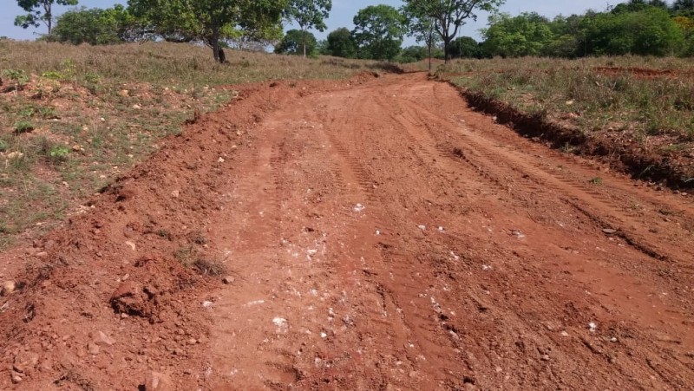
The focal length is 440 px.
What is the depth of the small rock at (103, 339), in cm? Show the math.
Edges: (93, 333), (111, 345)
True span ~ 15.3 cm
Span in the image = sqrt((111 - 93)**2 + (345 - 333)**2) = 22 px
Distance from the camera = focal length * true span / span in the image = 440 * 15.3 / 22 = 306.0 cm
